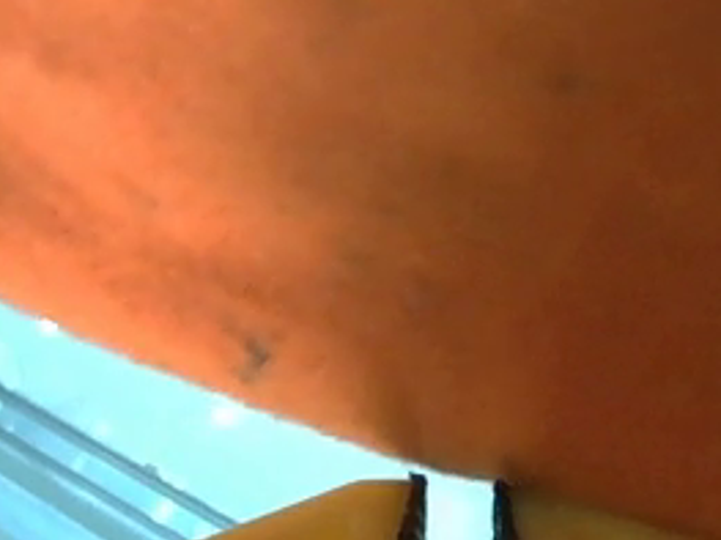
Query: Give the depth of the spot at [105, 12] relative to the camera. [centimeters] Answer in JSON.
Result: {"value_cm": 7.8}
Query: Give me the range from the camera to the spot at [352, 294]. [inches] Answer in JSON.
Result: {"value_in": 3.4}
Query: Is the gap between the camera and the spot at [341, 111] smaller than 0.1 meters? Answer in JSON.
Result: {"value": true}
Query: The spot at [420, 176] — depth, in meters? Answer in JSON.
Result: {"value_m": 0.073}
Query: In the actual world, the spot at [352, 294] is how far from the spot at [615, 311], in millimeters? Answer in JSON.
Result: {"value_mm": 23}
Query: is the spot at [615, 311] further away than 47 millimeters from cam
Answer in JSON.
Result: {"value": true}
